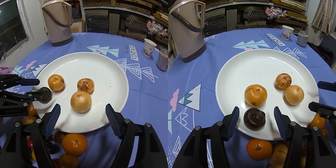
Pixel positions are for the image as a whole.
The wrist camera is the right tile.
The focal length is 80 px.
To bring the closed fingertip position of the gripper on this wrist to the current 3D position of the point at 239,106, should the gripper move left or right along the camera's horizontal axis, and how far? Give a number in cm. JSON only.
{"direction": "left", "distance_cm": 3.5}

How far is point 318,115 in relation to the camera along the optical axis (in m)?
0.114

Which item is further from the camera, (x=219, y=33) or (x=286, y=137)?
(x=219, y=33)

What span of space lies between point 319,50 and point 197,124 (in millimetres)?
1367

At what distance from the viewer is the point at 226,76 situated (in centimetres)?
19.3

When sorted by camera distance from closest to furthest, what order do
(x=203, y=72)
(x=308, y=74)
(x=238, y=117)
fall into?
1. (x=238, y=117)
2. (x=308, y=74)
3. (x=203, y=72)

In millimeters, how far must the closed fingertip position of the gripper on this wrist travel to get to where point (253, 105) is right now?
16

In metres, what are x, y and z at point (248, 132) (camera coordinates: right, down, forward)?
(-0.007, 0.076, 0.110)

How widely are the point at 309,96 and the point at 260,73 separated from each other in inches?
5.91

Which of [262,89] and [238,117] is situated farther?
[262,89]

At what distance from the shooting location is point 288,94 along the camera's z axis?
15.3cm

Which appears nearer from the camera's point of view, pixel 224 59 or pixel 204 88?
pixel 204 88

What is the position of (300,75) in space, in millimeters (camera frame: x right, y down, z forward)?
(148, -29, 211)

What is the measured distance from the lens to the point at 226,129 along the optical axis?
2.68 inches

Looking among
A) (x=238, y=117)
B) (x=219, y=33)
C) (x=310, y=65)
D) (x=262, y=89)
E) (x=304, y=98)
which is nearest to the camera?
(x=238, y=117)

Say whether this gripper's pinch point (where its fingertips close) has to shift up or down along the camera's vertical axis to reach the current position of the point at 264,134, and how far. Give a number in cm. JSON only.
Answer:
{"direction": "down", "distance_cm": 4.5}

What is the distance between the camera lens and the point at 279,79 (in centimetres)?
17.2

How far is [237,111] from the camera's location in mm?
114

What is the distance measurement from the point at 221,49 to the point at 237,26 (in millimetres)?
1060

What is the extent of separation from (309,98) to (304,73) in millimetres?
82

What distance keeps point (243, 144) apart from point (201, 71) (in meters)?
0.256

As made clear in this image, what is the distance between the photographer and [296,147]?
3.9cm

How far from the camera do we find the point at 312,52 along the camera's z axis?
337 mm

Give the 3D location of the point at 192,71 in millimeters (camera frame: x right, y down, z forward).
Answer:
(-238, -54, 246)

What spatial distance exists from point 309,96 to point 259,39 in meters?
0.361

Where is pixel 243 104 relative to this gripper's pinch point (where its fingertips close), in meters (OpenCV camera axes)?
(-0.027, 0.002, 0.039)

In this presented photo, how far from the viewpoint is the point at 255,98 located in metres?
0.138
